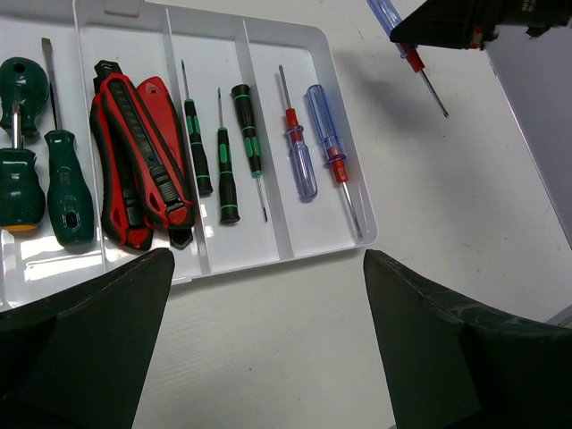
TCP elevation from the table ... 7.5 in.
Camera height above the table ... 12.9 in.
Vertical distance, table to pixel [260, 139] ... 0.7 in.
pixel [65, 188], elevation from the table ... 1.2 in.
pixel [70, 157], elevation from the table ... 1.0 in.
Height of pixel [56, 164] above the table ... 1.0 in.
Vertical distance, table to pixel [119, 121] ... 1.5 in.
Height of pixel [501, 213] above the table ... 0.0 in.
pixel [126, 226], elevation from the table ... 1.0 in.
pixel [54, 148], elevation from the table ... 1.0 in.
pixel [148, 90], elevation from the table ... 1.0 in.
